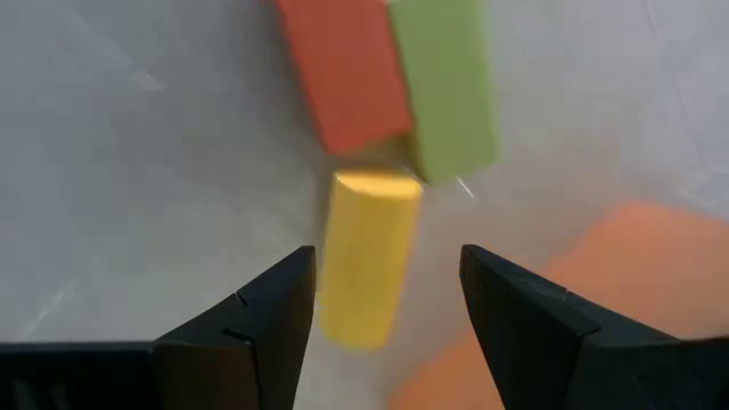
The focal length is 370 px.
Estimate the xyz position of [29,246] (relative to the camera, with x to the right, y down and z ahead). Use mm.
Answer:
(-110, 15, 121)

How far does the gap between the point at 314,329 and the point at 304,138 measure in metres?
0.083

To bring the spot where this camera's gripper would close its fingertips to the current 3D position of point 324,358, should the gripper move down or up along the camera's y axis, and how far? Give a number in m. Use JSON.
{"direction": "down", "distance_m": 0.051}

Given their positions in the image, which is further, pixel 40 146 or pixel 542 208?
pixel 542 208

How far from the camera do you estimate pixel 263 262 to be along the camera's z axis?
0.141 m

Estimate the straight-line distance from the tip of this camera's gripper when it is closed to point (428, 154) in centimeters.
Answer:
3.9

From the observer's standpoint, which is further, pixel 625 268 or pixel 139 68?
pixel 625 268

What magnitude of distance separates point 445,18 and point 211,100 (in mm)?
77

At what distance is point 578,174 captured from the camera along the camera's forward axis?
15.8cm

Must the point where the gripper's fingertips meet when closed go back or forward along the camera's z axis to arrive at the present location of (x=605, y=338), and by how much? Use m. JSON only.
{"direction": "back", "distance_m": 0.051}

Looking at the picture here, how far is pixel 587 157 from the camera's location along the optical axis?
6.15 inches

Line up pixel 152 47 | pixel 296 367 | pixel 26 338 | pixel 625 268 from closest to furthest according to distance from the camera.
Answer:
pixel 296 367, pixel 152 47, pixel 26 338, pixel 625 268

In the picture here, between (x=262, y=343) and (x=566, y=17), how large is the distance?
146mm

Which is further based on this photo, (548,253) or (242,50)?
(548,253)

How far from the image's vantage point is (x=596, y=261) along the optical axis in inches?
6.55

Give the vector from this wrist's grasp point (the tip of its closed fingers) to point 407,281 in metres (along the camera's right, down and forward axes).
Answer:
(0.009, 0.016, 0.050)

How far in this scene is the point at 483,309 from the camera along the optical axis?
93 mm

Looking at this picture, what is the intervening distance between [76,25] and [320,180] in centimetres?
8.3

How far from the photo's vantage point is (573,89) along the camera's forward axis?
143 mm

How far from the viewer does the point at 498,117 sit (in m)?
0.141

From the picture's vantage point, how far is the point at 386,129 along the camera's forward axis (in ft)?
0.388

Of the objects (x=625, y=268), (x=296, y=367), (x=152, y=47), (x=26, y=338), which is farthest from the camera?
(x=625, y=268)

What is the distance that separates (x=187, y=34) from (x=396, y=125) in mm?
69

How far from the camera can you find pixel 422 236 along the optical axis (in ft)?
0.501

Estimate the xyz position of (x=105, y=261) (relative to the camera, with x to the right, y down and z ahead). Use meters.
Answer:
(-0.090, 0.021, 0.128)

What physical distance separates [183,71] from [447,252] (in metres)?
0.119

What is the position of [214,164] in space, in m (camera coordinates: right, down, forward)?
(-0.050, -0.012, 0.124)
